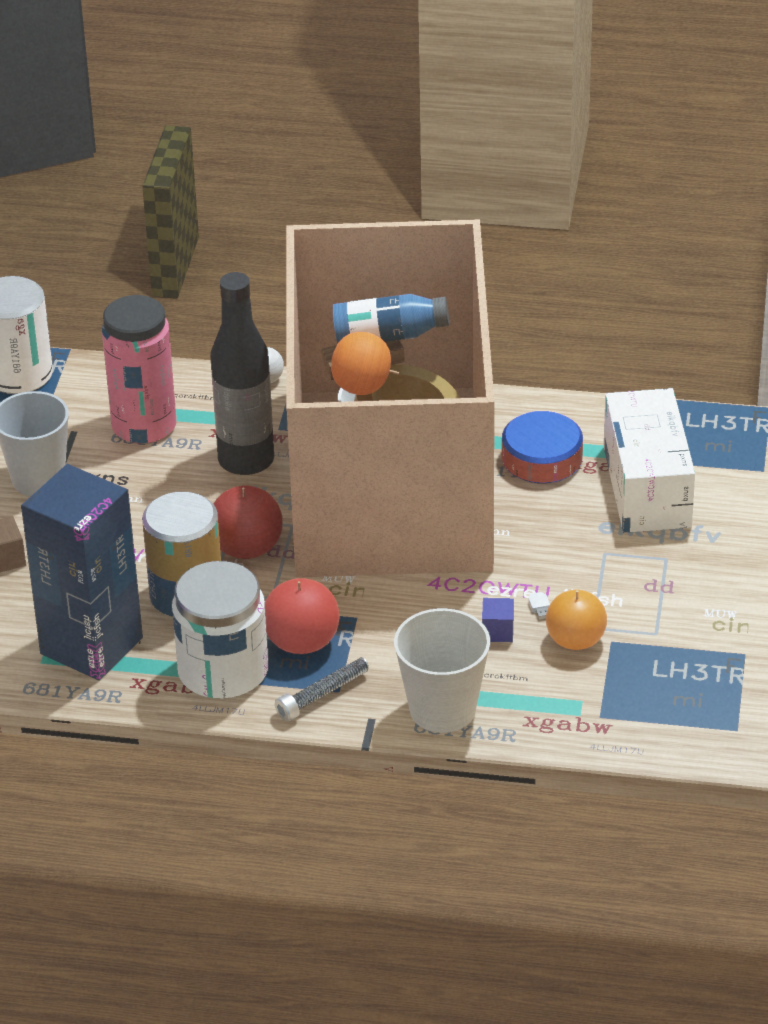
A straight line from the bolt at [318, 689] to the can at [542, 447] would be 1.3 feet long.
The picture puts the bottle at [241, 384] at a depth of 10.3 feet.
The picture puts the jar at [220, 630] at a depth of 9.5 feet.
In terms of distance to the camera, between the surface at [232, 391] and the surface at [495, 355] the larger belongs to the surface at [495, 355].
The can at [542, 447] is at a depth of 10.5 feet.
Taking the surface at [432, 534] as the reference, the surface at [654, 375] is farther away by 4.7 feet.
